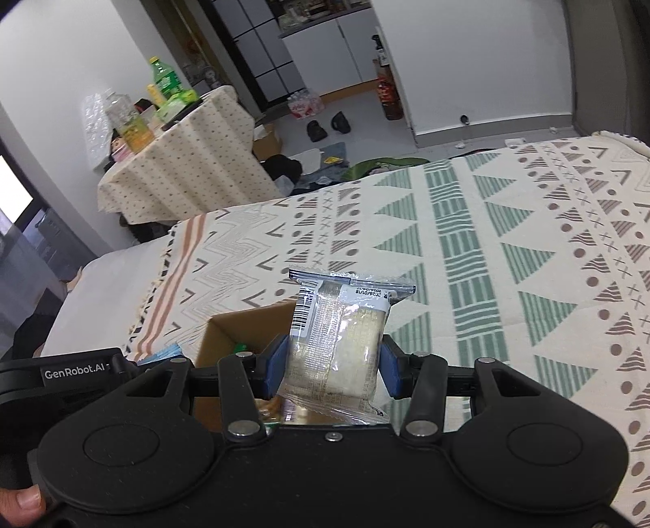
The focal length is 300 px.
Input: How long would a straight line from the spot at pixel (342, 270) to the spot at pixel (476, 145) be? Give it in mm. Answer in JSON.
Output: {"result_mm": 1231}
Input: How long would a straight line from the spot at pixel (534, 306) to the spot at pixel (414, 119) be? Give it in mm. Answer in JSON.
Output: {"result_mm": 1314}
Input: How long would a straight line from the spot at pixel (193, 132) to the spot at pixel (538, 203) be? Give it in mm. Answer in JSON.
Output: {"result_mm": 824}
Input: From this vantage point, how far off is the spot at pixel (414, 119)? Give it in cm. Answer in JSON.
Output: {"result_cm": 133.9}
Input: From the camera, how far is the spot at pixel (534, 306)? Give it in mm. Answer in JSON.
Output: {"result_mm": 290}
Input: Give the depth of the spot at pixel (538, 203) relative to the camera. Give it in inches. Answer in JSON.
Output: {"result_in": 14.6}
